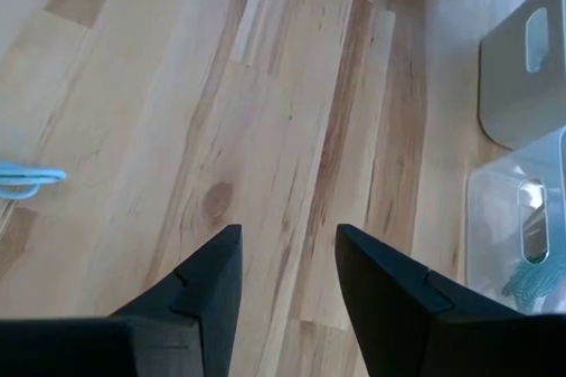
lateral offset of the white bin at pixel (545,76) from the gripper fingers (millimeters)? 205 millimeters right
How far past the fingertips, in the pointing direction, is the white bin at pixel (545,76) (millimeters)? 187 millimeters
